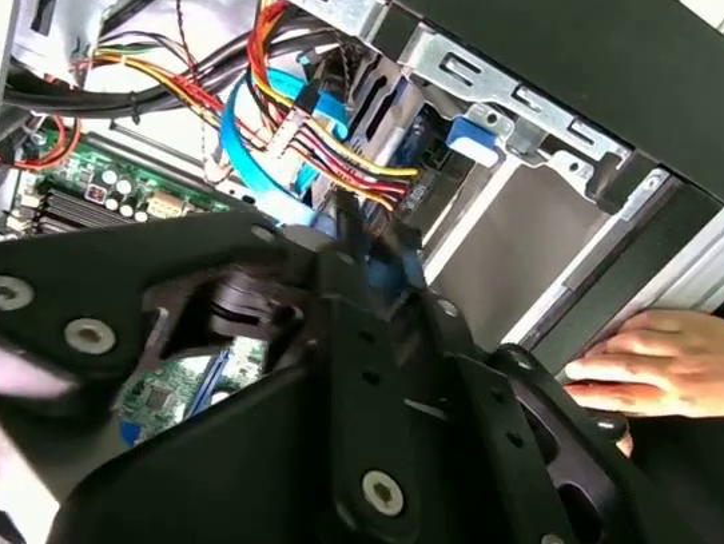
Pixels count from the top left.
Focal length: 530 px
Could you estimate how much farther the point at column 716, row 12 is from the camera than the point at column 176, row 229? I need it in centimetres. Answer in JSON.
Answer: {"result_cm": 22.6}
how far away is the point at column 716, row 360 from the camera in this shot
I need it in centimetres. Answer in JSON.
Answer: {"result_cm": 41.0}
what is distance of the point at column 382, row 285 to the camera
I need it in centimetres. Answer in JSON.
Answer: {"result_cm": 14.1}
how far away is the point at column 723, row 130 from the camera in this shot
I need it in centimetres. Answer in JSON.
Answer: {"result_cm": 16.8}
